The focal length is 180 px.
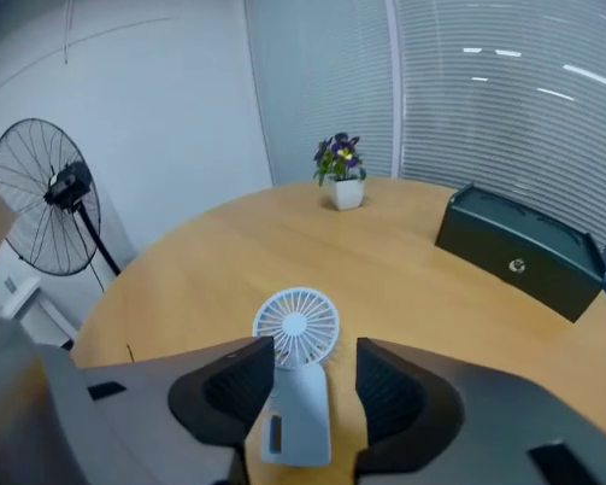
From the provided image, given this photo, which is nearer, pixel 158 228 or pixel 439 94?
pixel 439 94

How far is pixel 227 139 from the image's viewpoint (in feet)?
4.40

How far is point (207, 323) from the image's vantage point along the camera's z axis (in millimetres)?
227

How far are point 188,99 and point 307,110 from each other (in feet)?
3.18

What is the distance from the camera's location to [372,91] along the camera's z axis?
655 millimetres

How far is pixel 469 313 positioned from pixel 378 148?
0.81m

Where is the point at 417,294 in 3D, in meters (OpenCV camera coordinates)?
(0.159, 0.073, 0.219)

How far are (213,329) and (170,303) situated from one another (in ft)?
0.40

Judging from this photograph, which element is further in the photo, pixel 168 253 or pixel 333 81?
pixel 333 81

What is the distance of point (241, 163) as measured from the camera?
1.47 metres

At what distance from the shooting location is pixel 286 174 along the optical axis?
1405 millimetres

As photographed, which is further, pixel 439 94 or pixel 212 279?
pixel 439 94

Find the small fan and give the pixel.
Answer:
(296, 366)

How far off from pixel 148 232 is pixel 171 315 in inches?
55.96

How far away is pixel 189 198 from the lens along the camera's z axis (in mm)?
1341

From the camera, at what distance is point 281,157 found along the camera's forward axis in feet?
4.46

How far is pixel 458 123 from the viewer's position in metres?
0.47

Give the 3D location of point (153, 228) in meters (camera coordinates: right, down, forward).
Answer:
(-1.186, -0.113, 1.235)
